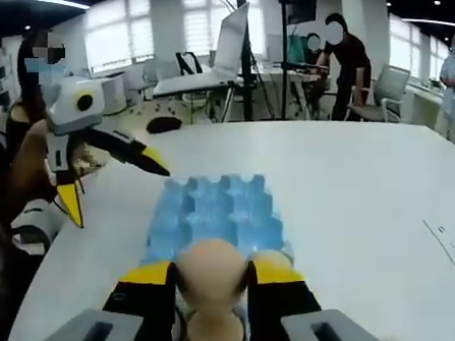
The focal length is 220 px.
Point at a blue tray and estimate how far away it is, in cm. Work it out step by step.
Location: (213, 206)
Edge pixels: (151, 220), (278, 213)
Span in pixels = sqrt((278 - 151)^2 + (220 - 213)^2) = 127 px
True span: about 14.7 cm
Distance from the camera = focal length * true span / span in pixels = 220 * 14.7 / 127 = 25.5 cm
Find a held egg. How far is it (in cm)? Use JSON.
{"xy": [211, 282], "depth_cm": 8.9}
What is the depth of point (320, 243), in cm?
22.0
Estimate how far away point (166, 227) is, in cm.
22.9
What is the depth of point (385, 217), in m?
0.234
